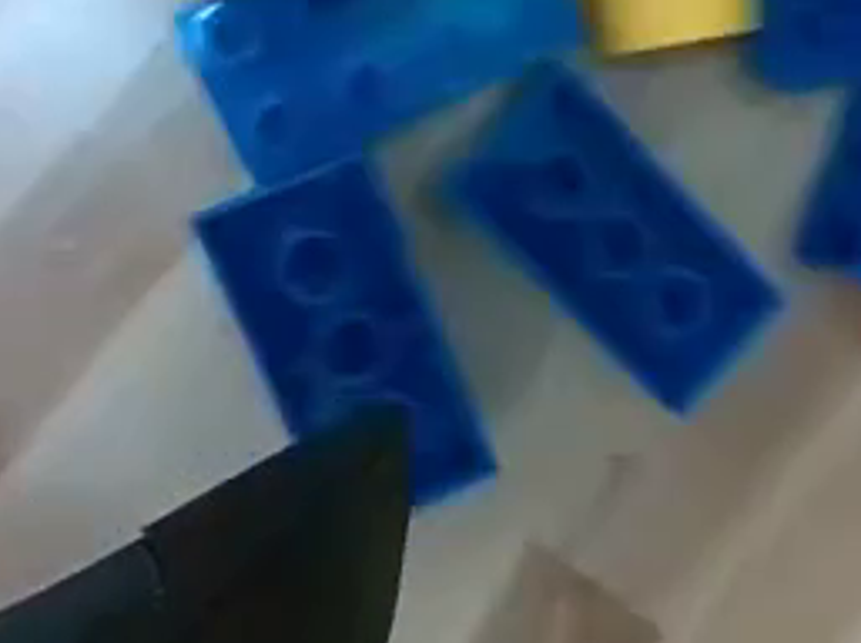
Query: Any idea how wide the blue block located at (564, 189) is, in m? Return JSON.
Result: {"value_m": 0.030}
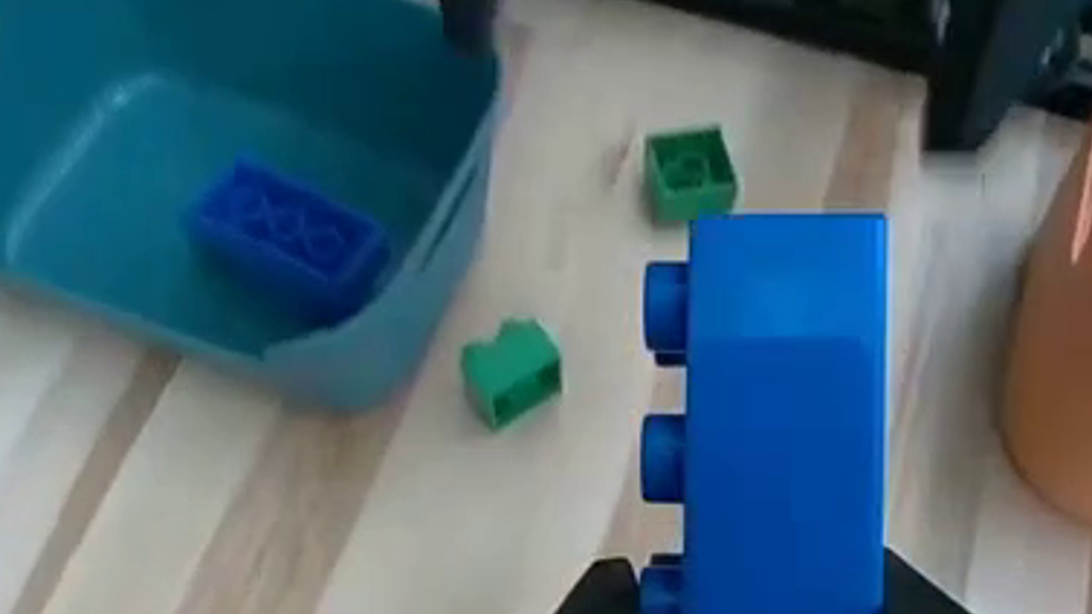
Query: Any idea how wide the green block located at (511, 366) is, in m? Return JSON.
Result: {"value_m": 0.035}
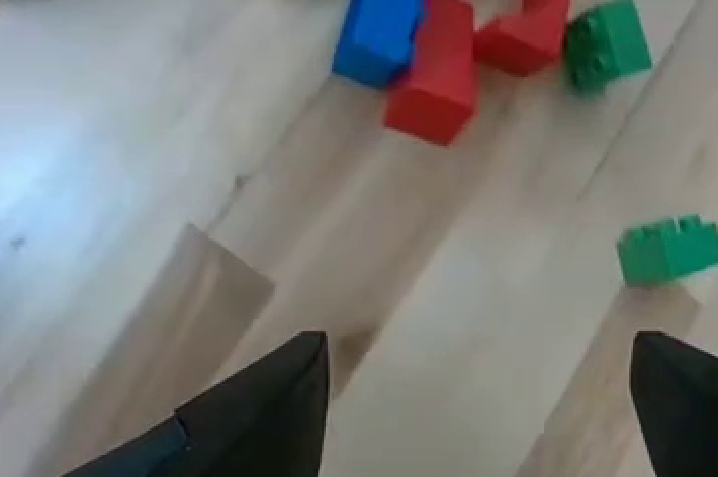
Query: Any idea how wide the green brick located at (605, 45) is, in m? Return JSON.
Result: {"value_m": 0.035}
